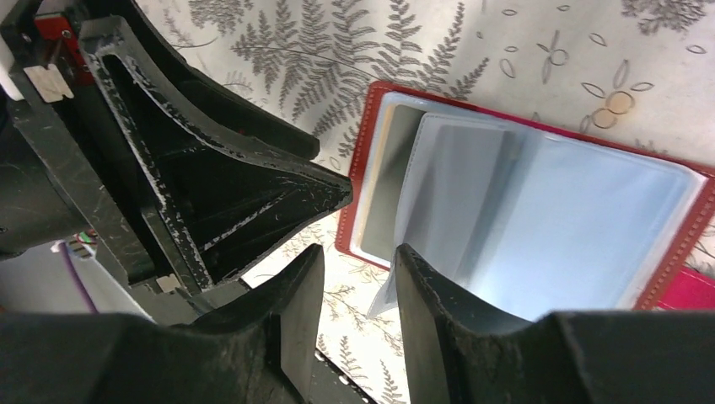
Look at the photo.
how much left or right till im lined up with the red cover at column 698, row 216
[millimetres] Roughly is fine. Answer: right by 136 millimeters
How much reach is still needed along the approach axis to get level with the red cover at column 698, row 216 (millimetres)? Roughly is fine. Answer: about 8 millimeters
